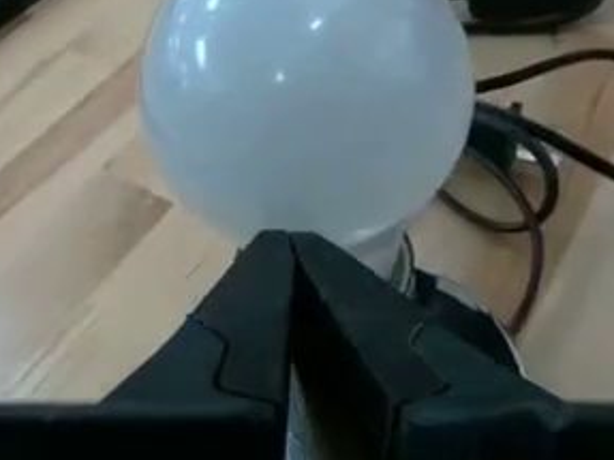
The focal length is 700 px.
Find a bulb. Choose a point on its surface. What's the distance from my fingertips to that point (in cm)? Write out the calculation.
Where the fingertips would meet: at (290, 260), depth ≈ 11.0 cm
Bulb: at (309, 69), depth ≈ 11.1 cm
Forward = object depth - fingertip depth = 11.1 - 11.0 = 0.1 cm
Right of the fingertips ≈ 0.3 cm
Down from the fingertips ≈ -3.0 cm
Total distance = sqrt(forward^2 + right^2 + down^2) = sqrt(0.1^2 + 0.3^2 + (-3.0)^2) = 3.0 cm
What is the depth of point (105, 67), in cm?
36.9
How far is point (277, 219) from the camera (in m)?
0.116
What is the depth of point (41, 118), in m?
0.348
